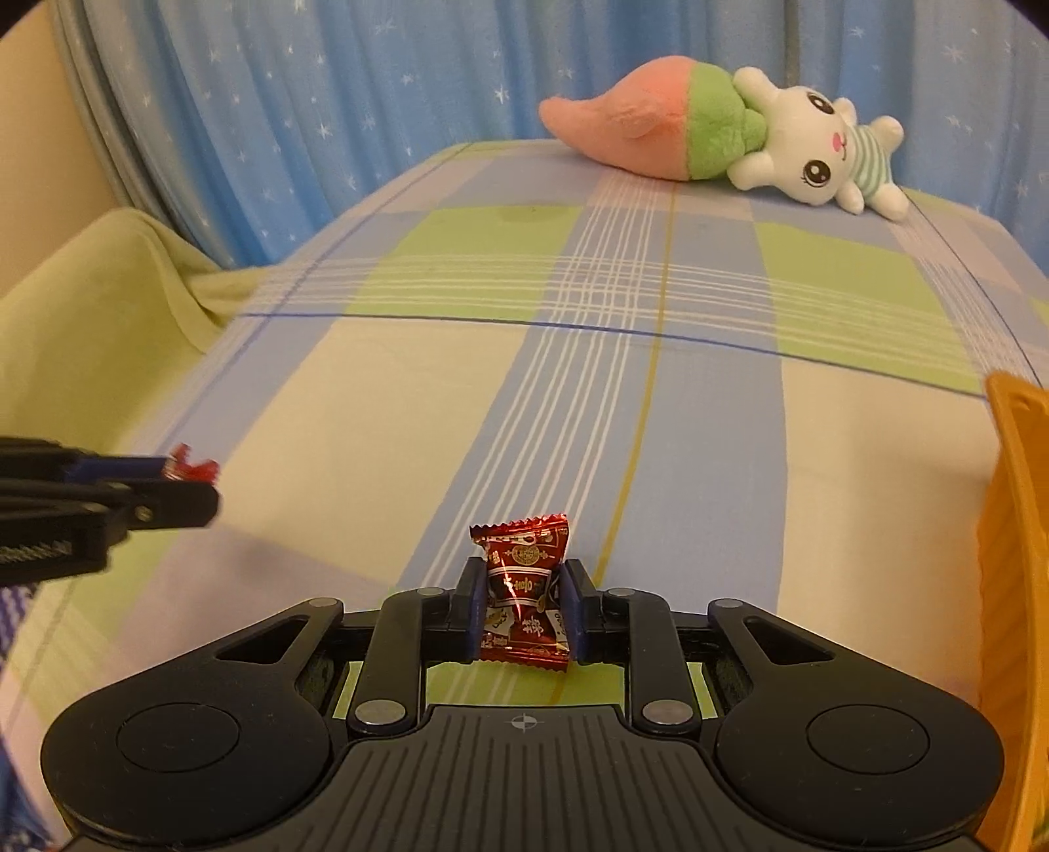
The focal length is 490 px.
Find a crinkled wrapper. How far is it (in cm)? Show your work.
Position in the image: (525, 577)
Edge pixels: (519, 520), (519, 664)
Apparent size = 664 - 520 = 144 px
Real size: about 4.3 cm
Distance = focal length * real size / apparent size = 490 * 4.3 / 144 = 14.6 cm
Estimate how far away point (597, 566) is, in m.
0.186
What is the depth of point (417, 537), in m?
0.206
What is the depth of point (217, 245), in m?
0.970
